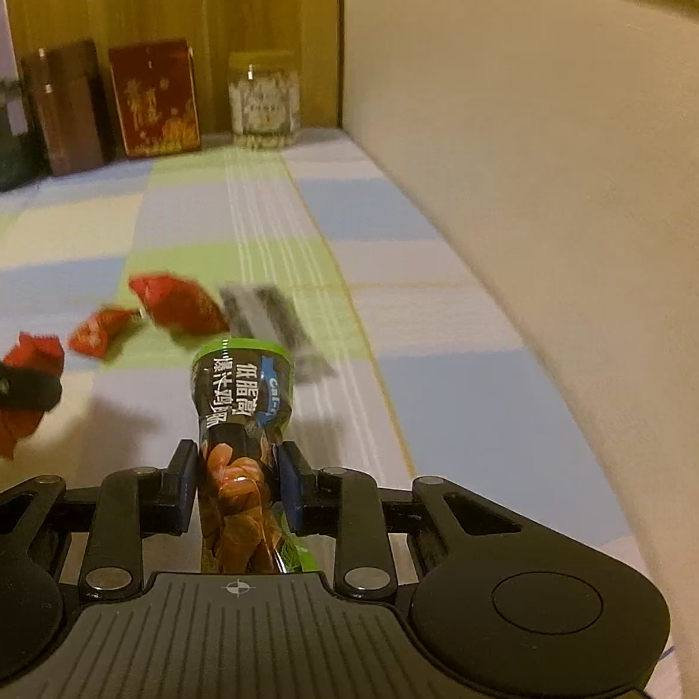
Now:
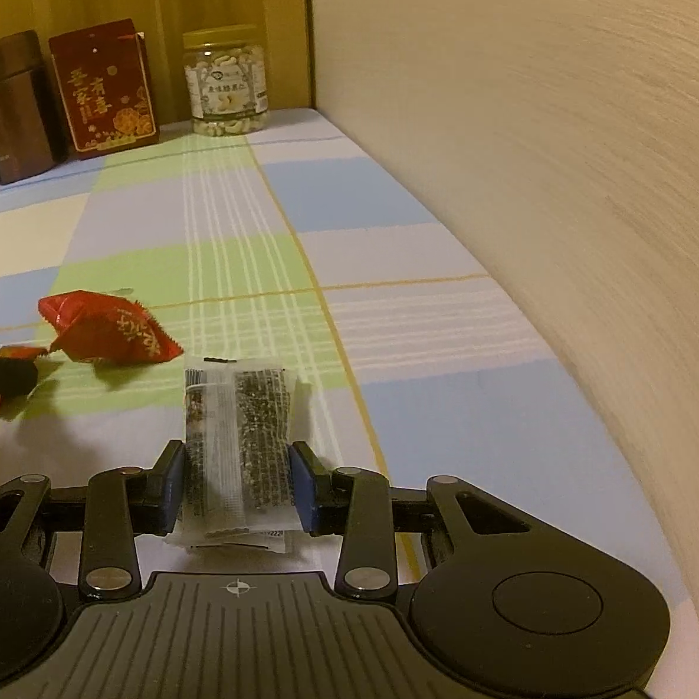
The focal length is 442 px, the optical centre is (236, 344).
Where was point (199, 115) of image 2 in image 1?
[239, 130]
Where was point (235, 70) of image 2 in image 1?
[274, 92]
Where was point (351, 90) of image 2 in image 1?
[375, 117]
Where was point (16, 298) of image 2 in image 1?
[90, 279]
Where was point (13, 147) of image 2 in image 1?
[67, 145]
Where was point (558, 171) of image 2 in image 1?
[536, 203]
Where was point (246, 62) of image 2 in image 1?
[285, 85]
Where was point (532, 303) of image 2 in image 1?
[513, 306]
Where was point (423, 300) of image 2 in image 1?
[426, 299]
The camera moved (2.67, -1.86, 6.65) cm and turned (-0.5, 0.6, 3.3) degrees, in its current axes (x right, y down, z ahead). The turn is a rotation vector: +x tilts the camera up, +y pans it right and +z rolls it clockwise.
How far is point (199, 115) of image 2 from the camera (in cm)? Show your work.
In image 1: (239, 130)
Lens distortion: too large to triangulate
Estimated depth ≈ 49.5 cm
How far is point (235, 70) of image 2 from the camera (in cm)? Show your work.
In image 1: (274, 92)
Lens distortion: too large to triangulate
Estimated depth ≈ 44.5 cm
